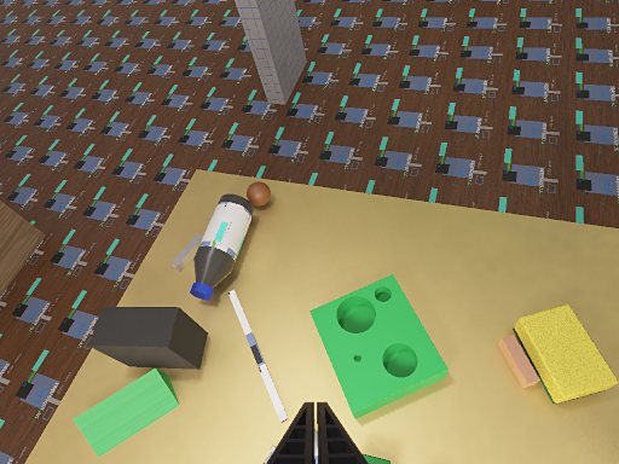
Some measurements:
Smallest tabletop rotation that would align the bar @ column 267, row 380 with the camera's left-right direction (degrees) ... 64
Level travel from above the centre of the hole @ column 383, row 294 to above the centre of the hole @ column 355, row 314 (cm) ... 4
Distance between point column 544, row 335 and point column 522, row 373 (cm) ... 5
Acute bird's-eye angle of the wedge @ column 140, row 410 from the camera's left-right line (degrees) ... 31
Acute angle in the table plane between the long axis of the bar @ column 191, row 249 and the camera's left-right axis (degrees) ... 56
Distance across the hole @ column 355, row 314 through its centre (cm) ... 5
